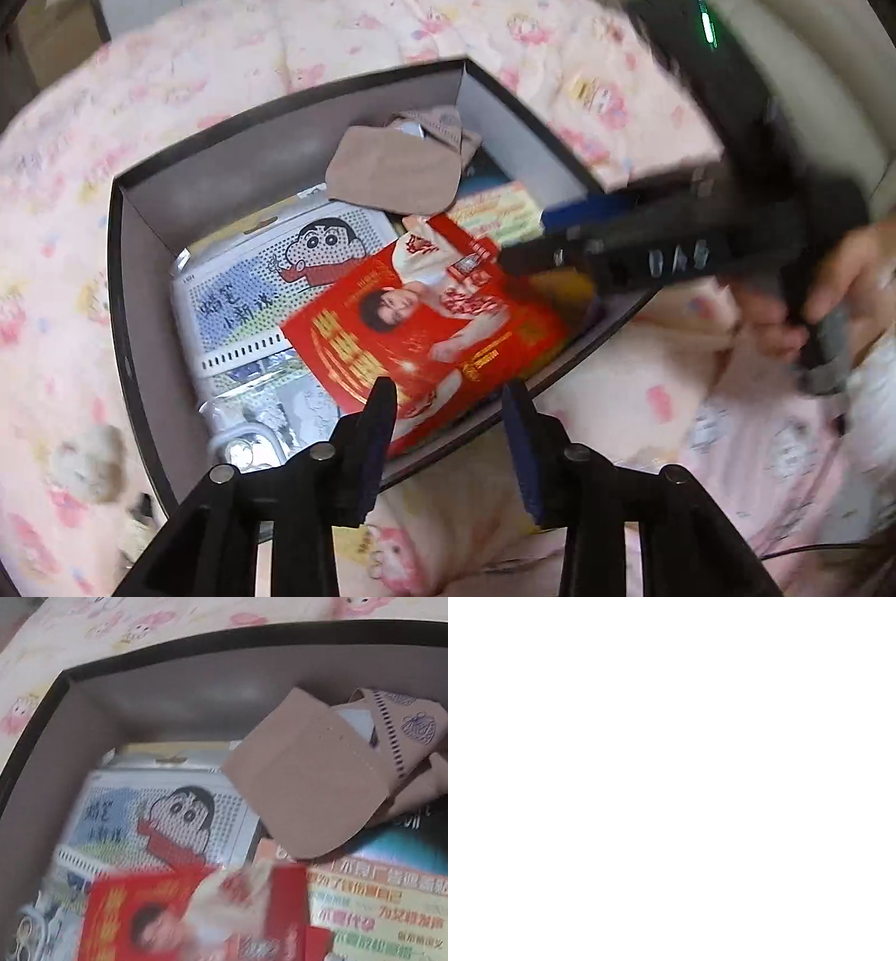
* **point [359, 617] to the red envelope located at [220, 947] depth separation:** 166 millimetres.
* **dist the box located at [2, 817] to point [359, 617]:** 355 millimetres.
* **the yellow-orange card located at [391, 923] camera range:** 137 millimetres.
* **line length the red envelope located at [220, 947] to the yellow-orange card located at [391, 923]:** 80 millimetres.
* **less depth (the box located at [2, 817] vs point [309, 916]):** Point [309, 916].
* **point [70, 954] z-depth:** 198 millimetres.
